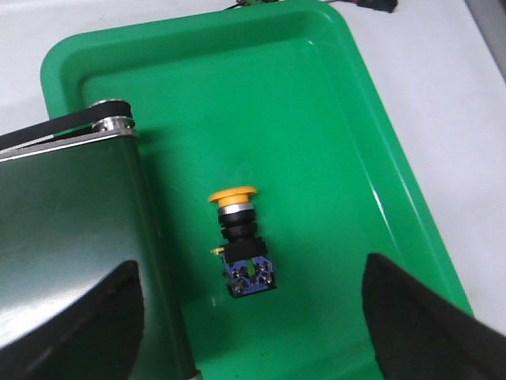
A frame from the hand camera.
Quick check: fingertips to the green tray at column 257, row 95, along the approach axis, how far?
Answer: Roughly 0.258 metres.
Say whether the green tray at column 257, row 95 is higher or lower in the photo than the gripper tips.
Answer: Higher.
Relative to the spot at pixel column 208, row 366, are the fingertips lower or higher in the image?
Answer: Higher.
